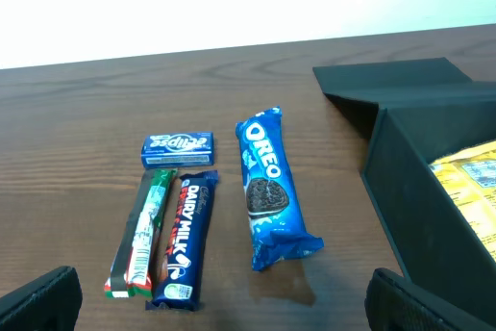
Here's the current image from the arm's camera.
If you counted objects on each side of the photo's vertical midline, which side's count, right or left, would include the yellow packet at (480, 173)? right
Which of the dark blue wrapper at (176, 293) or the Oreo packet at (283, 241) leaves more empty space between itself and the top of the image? the dark blue wrapper
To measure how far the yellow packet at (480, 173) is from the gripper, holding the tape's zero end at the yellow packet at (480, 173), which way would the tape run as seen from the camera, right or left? left
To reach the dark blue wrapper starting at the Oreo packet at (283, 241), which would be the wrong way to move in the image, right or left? right
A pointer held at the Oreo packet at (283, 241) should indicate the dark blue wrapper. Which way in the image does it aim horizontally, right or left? left
